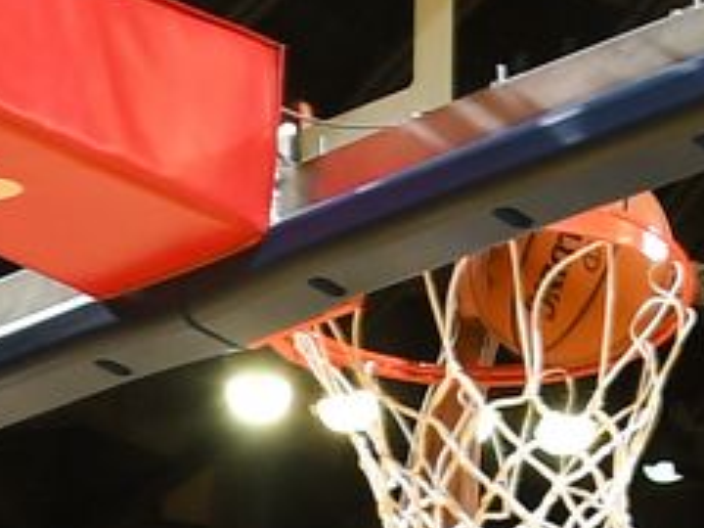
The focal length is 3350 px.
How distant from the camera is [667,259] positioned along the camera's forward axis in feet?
19.6

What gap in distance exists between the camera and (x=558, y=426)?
20.1 feet

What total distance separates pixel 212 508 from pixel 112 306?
11707 mm

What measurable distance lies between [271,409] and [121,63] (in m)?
9.91

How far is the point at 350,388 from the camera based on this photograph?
6295 millimetres

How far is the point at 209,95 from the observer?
15.4 ft

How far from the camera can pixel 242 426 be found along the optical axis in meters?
15.3

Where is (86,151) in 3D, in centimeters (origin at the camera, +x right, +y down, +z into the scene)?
(-35, -15, 451)

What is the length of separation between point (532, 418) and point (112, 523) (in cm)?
987

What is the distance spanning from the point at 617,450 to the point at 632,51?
188cm

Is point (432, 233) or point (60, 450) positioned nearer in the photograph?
point (432, 233)

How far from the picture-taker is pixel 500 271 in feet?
19.8

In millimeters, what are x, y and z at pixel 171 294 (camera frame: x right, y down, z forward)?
(-253, 43, 4729)

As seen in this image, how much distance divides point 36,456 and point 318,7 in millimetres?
4507

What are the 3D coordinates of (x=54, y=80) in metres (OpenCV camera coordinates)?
(-0.40, -0.25, 4.52)

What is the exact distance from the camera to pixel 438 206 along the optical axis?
442cm

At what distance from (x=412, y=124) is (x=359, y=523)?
39.5ft

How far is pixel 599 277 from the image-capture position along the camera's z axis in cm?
594

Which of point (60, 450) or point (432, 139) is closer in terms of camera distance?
point (432, 139)

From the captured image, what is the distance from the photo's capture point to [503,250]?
6.03 m
